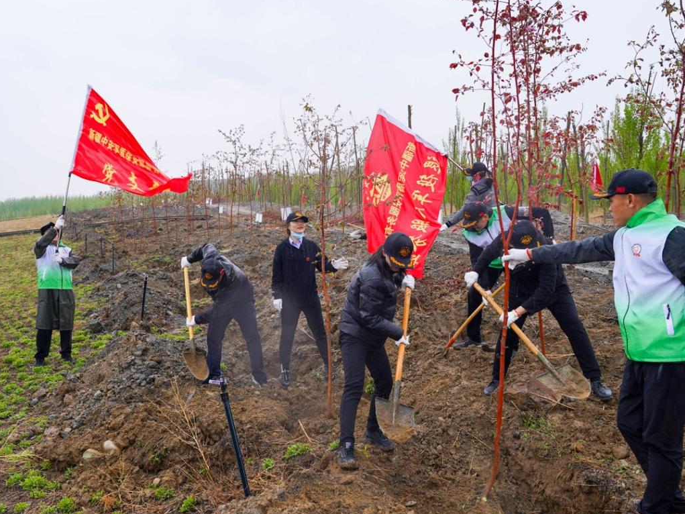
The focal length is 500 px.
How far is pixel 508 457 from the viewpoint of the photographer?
12.0 feet

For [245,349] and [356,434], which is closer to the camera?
[356,434]

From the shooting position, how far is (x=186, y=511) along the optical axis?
140 inches

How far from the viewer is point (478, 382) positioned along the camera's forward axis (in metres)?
4.74

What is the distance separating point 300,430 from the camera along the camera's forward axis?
14.8 feet

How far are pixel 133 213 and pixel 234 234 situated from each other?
442cm

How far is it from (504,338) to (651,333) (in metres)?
0.76

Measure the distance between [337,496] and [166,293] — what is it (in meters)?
7.43

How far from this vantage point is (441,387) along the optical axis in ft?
15.5

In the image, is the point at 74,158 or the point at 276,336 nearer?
the point at 74,158

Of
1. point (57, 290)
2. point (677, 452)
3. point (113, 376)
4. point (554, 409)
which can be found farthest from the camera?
point (57, 290)

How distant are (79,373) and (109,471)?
2241 mm

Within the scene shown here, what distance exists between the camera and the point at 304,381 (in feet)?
18.4

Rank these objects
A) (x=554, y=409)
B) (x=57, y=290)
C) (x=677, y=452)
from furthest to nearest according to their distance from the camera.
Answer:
(x=57, y=290) → (x=554, y=409) → (x=677, y=452)

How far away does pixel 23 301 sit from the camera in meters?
9.96

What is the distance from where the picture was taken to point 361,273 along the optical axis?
12.3ft

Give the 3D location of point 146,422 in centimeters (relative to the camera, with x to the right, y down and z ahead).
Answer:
(-174, 147, 450)

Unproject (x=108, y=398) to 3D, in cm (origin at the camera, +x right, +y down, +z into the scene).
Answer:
(-228, 138, 493)

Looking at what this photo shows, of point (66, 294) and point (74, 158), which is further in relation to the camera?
point (66, 294)

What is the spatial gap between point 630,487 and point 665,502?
26.3 inches

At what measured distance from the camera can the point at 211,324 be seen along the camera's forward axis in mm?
5306

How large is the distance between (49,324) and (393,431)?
5037 millimetres

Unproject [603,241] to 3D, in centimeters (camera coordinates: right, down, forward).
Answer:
(148, -9, 285)
